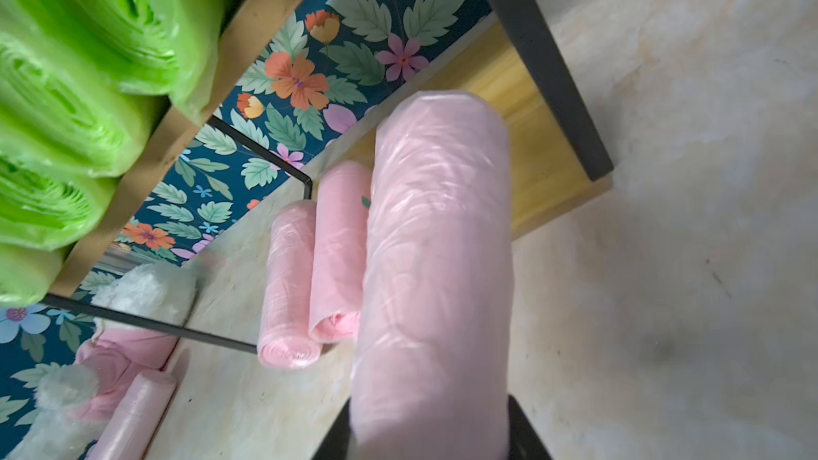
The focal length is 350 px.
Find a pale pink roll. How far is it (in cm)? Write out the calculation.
Pixel: (344, 188)
Opposite edges: (333, 342), (346, 161)
Apparent size = sqrt((346 - 333)**2 + (342 - 161)**2) = 181 px
True size ~ 13.5 cm
Distance = focal length * true size / apparent size = 350 * 13.5 / 181 = 26.1 cm
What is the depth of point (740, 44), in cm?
18.1
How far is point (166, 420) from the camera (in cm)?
43.9
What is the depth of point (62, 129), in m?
0.125
